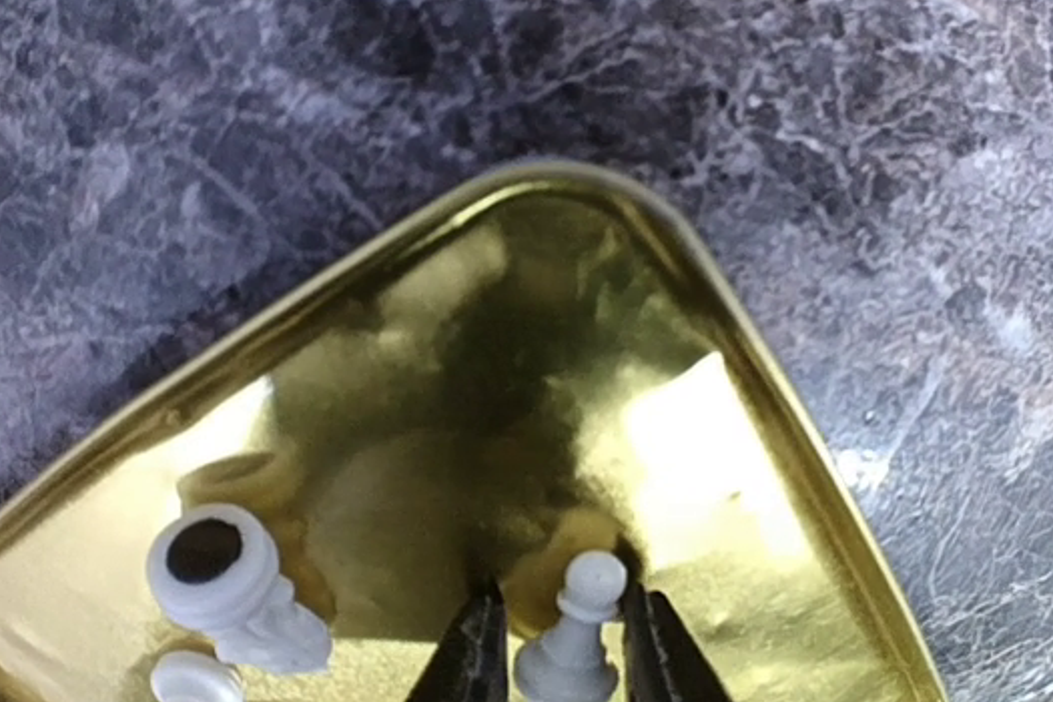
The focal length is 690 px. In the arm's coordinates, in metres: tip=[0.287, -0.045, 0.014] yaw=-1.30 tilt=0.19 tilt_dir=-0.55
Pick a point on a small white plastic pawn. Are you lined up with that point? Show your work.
Small white plastic pawn: pixel (572, 656)
Going straight down, the gripper lands at: (566, 621)
Offset right in the picture ≈ -0.001 m
Offset up in the picture ≈ 0.000 m
Picture right, in the arm's axes = (cos(yaw), sin(yaw)) = (cos(-1.30), sin(-1.30)) = (0.267, -0.964)
Picture up, in the arm's axes = (-sin(yaw), cos(yaw)) = (0.964, 0.267)
Move = offset right × picture right + offset up × picture up = -0.001 × (0.267, -0.964) + 0.000 × (0.964, 0.267) = (0.000, 0.001) m
Target = tip + move = (0.287, -0.045) + (0.000, 0.001) = (0.287, -0.044) m
Length of the move = √(0.000² + 0.001²) = 0.001 m
Lined up (within 0.02 m)? 0.001 < 0.02, so yes
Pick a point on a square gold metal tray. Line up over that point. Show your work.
Square gold metal tray: pixel (767, 436)
Going straight down, the gripper lands at: (566, 621)
Offset right in the picture ≈ 0.027 m
Offset up in the picture ≈ 0.030 m
Picture right, in the arm's axes = (cos(yaw), sin(yaw)) = (cos(-1.30), sin(-1.30)) = (0.267, -0.964)
Picture up, in the arm's axes = (-sin(yaw), cos(yaw)) = (0.964, 0.267)
Move = offset right × picture right + offset up × picture up = 0.027 × (0.267, -0.964) + 0.030 × (0.964, 0.267) = (0.036, -0.018) m
Target = tip + move = (0.287, -0.045) + (0.036, -0.018) = (0.323, -0.063) m
Length of the move = √(0.036² + (-0.018)²) = 0.040 m
Already lined up (within 0.02 m)? 0.040 ≥ 0.02, so no
